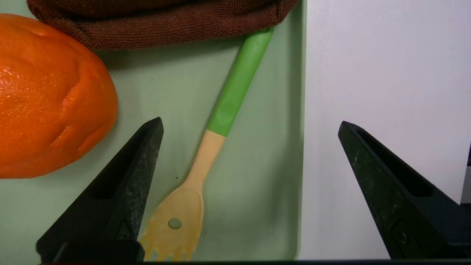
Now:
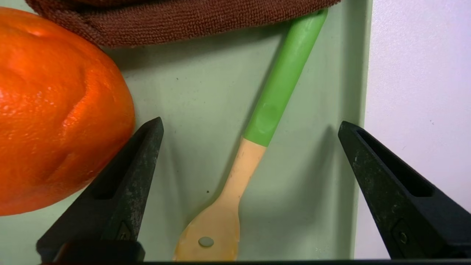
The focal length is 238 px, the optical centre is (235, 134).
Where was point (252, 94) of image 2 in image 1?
[215, 93]
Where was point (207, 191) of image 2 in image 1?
[176, 177]
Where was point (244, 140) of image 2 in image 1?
[207, 131]
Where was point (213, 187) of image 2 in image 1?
[182, 173]
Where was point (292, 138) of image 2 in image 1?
[248, 131]
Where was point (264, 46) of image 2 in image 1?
[225, 55]
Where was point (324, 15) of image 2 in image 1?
[271, 32]
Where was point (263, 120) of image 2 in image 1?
[223, 114]
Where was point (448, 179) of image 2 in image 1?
hidden
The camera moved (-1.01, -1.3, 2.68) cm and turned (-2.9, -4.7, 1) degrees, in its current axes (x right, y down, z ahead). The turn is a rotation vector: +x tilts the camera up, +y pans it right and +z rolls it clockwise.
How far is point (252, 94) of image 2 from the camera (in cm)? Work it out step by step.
Match in image 1: (215, 93)
Lens distortion: small
Corrected for the turn = (215, 93) rotated by (2.9, 4.7, -1) degrees = (234, 81)
Disparity in x = 234 - 252 = -18 px
Pixels from centre = 234 - 235 = -1 px
Depth = (focal length * move right - pixels from centre * move ahead) / disparity = (238 * (-1.01) - (-1) * 2.68) / (-18) = (-240.38 - (-2.68)) / (-18) = -237.7 / (-18) = 13.2 cm
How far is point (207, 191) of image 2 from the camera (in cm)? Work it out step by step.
Match in image 1: (176, 177)
Lens distortion: small
Corrected for the turn = (176, 177) rotated by (2.9, 4.7, -1) degrees = (197, 165)
Disparity in y = 165 - 191 = -26 px
Pixels from centre = 165 - 134 = 31 px
Depth = (focal length * move down - pixels from centre * move ahead) / disparity = (238 * (-1.3) - 31 * 2.68) / (-26) = (-309.4 - 83.08) / (-26) = -392.48 / (-26) = 15.1 cm
